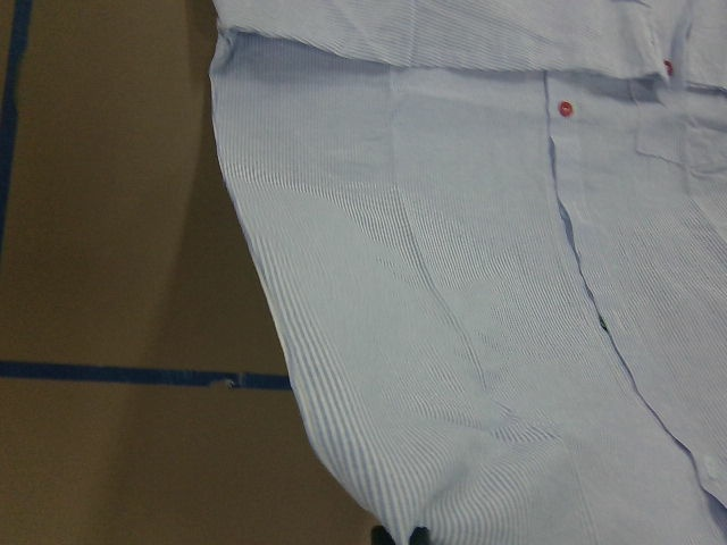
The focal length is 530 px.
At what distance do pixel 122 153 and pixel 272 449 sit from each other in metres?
0.213

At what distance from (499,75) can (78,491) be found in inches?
15.20

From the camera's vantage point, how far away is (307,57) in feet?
1.143

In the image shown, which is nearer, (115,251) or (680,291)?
(115,251)

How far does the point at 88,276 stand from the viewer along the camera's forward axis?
324mm

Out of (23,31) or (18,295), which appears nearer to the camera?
(18,295)

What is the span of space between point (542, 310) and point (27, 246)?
32.4 centimetres

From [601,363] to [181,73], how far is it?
33.8 cm

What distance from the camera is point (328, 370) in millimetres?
193

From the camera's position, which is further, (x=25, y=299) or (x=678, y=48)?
(x=678, y=48)

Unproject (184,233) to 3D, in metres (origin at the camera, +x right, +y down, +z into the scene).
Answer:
(-0.115, -0.027, 0.340)

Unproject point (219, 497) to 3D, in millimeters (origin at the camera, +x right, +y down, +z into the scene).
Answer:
(-83, 127, 302)

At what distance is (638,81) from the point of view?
0.416 m

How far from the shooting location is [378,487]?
0.162 meters

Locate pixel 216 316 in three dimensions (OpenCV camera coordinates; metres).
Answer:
(-0.092, 0.025, 0.329)

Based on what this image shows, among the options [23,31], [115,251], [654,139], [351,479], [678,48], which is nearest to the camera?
[351,479]

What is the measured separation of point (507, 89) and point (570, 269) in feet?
0.463

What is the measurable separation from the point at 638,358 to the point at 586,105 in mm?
191

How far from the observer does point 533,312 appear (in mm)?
339

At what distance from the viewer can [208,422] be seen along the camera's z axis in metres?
0.312

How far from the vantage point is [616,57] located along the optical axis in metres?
0.419

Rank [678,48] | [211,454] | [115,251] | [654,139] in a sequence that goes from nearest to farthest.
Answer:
[211,454], [115,251], [654,139], [678,48]

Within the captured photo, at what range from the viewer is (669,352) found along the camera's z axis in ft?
1.150
